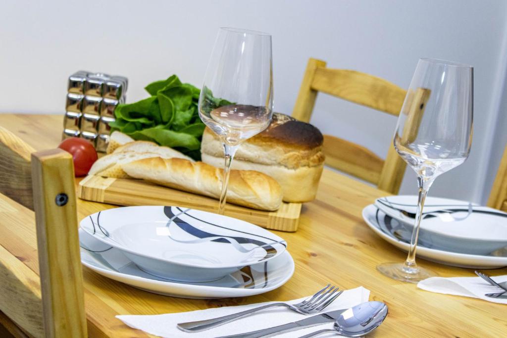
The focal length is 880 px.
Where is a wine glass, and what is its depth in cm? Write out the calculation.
Pixel: (433, 138)
Opposite edges: (404, 280), (448, 62)
Span in pixels = √((448 - 404)² + (280 - 62)²) = 222 px
Physical span ≈ 25.5 cm
Distance from the camera = focal length · physical span / span in pixels = 880 · 25.5 / 222 = 101.1 cm
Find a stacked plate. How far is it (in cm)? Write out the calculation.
Pixel: (184, 252)
Opposite edges: (80, 238), (293, 267)
Span in pixels = √((293 - 80)² + (267 - 238)²) = 215 px
Physical span ≈ 23.1 cm
Distance from the camera = focal length · physical span / span in pixels = 880 · 23.1 / 215 = 94.5 cm
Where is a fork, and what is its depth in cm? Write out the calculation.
Pixel: (300, 308)
Opposite edges: (178, 328), (342, 291)
Span in pixels = √((342 - 178)² + (328 - 291)²) = 168 px
Physical span ≈ 17.3 cm
Distance from the camera = focal length · physical span / span in pixels = 880 · 17.3 / 168 = 90.6 cm
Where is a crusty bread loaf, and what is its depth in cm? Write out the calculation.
Pixel: (209, 181)
Opposite edges: (124, 165), (280, 196)
Span in pixels = √((280 - 124)² + (196 - 165)²) = 159 px
Physical span ≈ 21.7 cm
Distance from the camera = focal length · physical span / span in pixels = 880 · 21.7 / 159 = 120.1 cm
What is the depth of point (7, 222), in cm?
101.2
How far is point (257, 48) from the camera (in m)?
0.979
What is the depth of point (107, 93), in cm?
144.1
